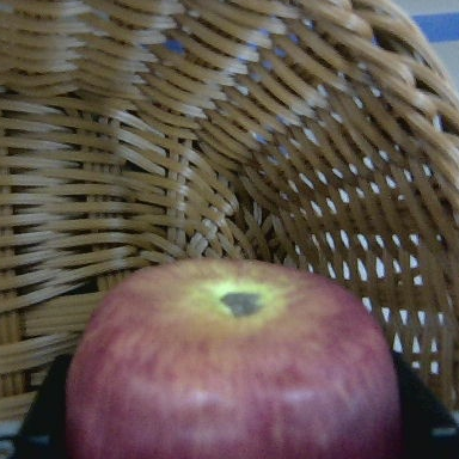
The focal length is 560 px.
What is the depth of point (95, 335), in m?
0.130
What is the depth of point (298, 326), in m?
0.124
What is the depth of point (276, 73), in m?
0.141
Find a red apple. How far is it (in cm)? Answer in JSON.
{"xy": [236, 362], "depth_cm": 11.5}
